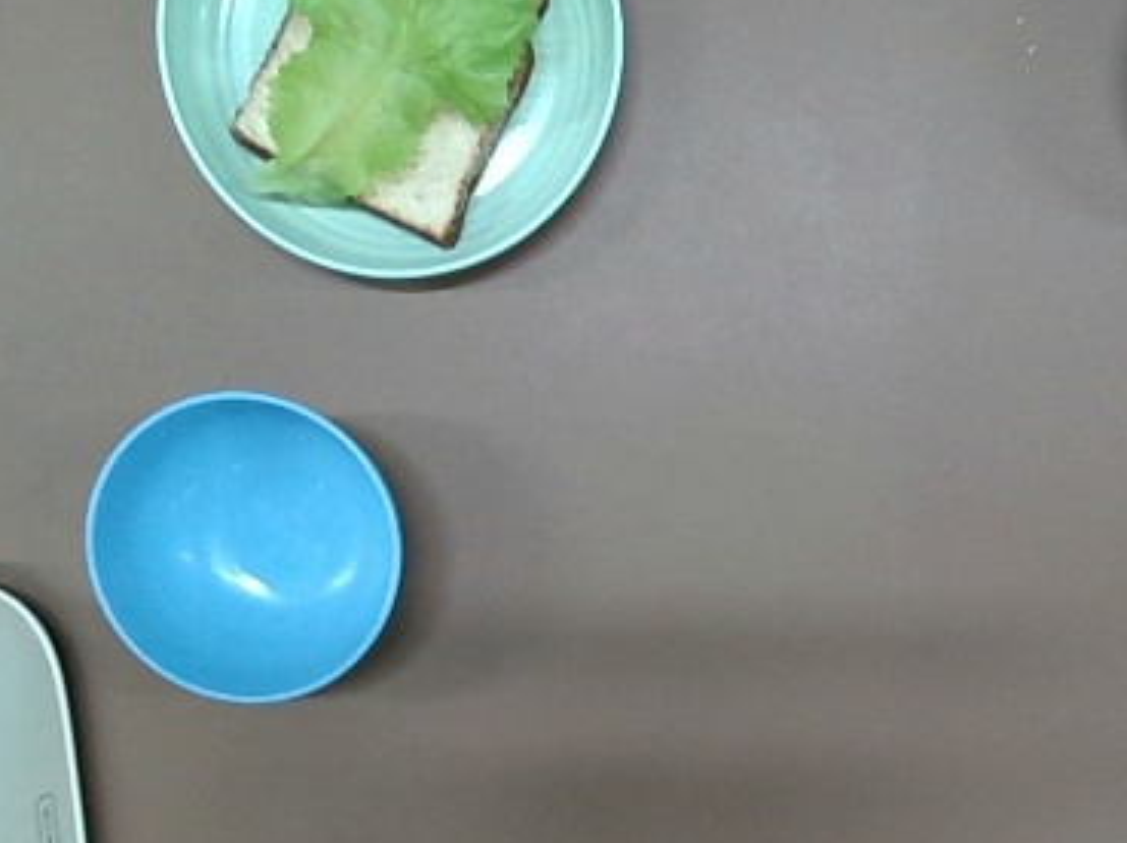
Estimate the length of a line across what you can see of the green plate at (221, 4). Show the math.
Actual span ≈ 19.7 cm
Edge pixels: (157, 42), (621, 42)
Span in the image = 621 − 157 = 464 px
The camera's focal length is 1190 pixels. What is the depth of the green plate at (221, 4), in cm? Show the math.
Distance = focal length × actual span ÷ span in the image = 1190 × 19.7 ÷ 464 = 50.5 cm
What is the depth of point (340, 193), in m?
0.511
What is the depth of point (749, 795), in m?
0.573
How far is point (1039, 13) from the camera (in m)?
0.521
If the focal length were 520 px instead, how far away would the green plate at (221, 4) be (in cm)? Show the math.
Distance = focal length × actual span ÷ span in the image = 520 × 19.7 ÷ 464 = 22.1 cm
